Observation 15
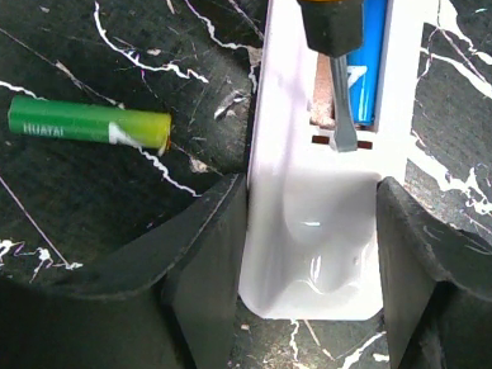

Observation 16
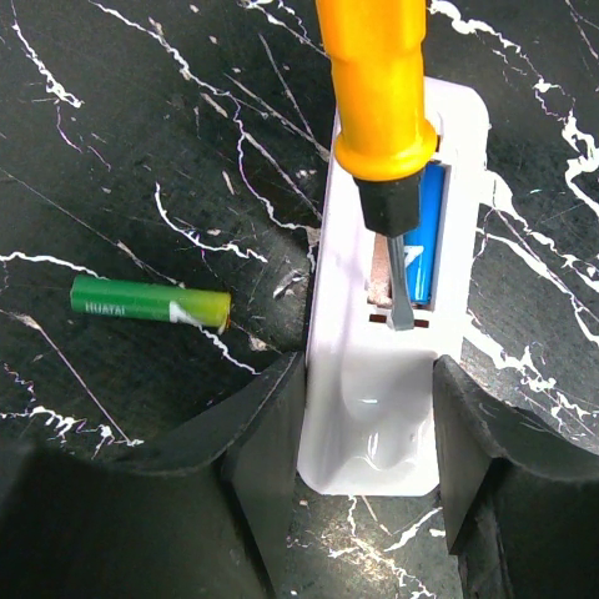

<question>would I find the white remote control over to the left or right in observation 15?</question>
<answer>right</answer>
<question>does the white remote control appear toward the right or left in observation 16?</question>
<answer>right</answer>
